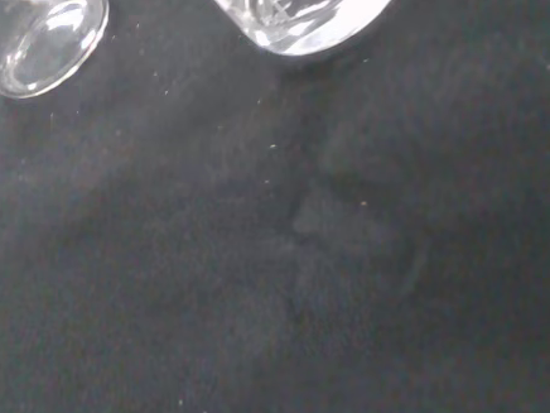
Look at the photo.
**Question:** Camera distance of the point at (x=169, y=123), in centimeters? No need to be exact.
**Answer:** ~26 cm

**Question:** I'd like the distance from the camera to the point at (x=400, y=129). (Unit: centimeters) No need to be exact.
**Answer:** ~21 cm

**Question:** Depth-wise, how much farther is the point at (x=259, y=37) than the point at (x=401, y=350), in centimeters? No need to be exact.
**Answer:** ~7 cm

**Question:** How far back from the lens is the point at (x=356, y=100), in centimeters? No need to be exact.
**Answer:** ~22 cm

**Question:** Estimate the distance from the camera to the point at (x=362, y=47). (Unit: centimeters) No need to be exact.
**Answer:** ~23 cm

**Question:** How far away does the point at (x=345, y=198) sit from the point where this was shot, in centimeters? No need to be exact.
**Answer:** ~21 cm

